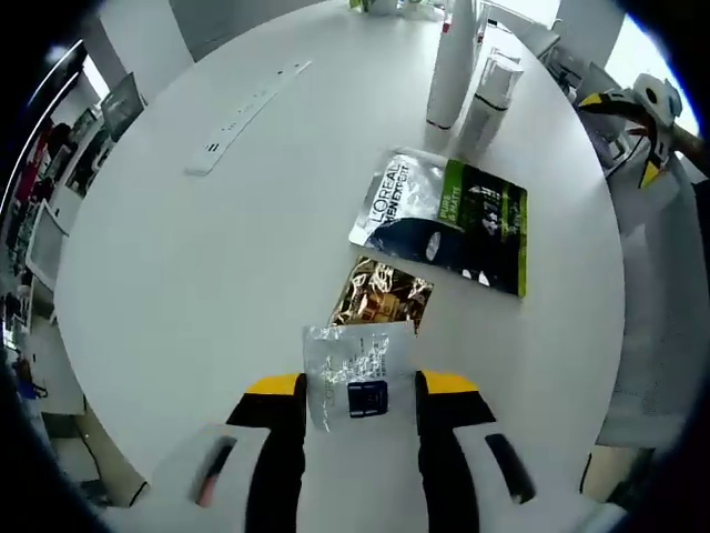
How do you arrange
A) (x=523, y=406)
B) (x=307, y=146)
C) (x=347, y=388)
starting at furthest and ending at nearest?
(x=307, y=146)
(x=523, y=406)
(x=347, y=388)

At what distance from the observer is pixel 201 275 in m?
0.185

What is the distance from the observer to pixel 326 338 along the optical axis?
0.404 feet

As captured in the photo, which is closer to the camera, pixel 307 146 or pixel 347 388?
pixel 347 388

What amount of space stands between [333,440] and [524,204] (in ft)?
0.909

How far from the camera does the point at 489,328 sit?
16.2cm

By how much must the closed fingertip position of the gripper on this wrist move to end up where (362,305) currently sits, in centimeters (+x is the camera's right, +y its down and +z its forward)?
(0.4, -2.1, 4.7)

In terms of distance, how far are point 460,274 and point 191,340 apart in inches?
9.57

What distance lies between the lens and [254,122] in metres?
0.246

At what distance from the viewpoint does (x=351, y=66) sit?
0.937 feet

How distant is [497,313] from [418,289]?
0.234 feet

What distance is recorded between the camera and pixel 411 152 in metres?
0.215

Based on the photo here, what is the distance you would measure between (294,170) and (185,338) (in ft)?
0.640

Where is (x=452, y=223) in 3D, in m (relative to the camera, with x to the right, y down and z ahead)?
(0.078, -0.036, 0.185)

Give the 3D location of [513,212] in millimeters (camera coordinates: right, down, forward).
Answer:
(150, -52, 190)

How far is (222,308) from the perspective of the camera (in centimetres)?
17.5

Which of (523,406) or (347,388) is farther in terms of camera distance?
(523,406)

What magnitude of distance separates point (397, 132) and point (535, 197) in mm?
169

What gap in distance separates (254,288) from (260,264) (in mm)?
20

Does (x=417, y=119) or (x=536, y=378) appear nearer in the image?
(x=536, y=378)

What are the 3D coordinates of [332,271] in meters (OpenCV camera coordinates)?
(-0.021, 0.004, 0.181)

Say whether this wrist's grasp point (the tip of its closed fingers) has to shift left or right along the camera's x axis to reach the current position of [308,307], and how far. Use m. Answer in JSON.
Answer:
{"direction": "left", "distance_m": 0.036}

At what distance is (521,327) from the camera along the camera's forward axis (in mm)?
160

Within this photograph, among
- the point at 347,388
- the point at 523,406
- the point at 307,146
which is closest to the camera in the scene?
the point at 347,388

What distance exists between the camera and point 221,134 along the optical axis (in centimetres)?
24.6

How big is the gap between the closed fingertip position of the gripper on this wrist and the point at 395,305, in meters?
0.058

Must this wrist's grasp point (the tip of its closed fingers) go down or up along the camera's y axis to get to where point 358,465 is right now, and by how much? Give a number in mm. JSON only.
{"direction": "down", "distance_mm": 105}
